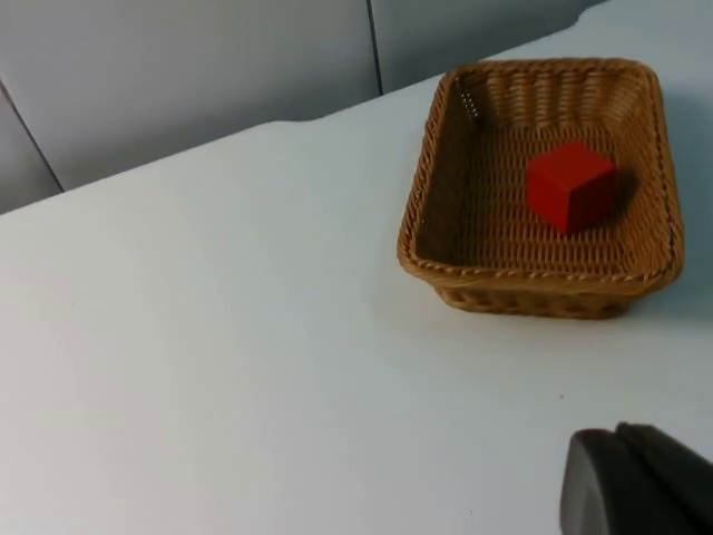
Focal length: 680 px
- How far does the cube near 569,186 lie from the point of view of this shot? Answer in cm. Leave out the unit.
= 54.0
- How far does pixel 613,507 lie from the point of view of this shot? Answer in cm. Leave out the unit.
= 9.4
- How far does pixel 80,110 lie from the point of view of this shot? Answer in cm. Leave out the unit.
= 74.5
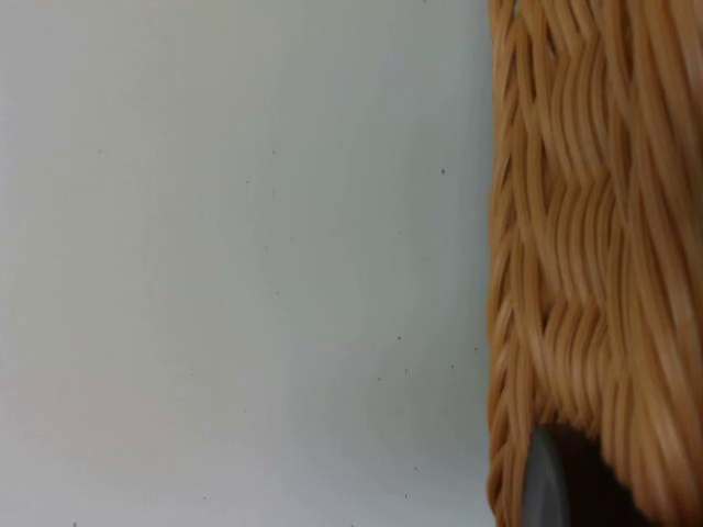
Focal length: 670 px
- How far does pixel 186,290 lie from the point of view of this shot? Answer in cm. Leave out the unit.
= 20.4
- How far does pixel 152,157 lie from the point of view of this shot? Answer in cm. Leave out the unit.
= 20.0
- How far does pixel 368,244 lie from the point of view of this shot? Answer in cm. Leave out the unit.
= 24.0
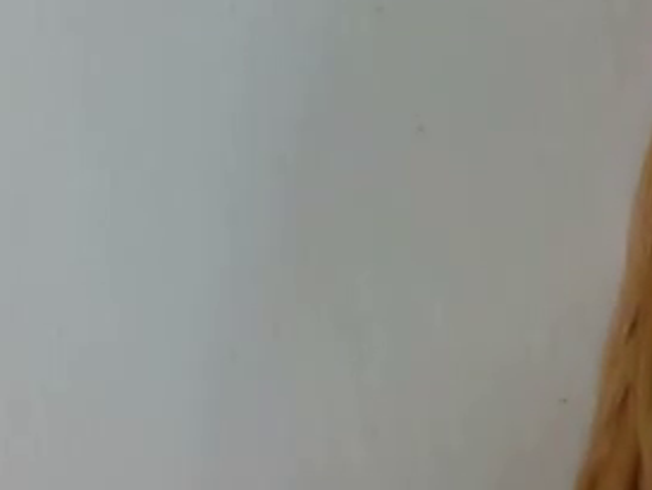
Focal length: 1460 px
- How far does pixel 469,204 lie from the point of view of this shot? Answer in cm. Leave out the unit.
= 18.9
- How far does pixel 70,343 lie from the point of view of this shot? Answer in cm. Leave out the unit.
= 16.7
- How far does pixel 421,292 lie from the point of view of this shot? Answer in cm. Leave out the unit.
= 18.6
